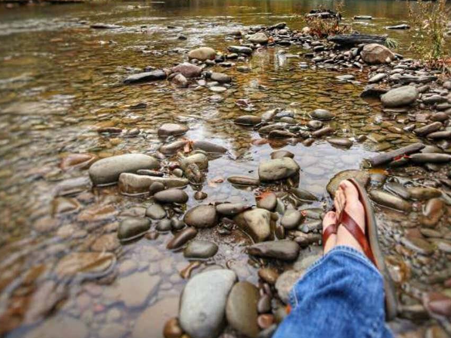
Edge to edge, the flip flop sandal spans 11 cm.
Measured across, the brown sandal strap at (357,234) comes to 2 cm.
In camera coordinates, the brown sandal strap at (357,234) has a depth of 76 cm.
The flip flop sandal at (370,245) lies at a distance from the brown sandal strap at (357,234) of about 3 cm.
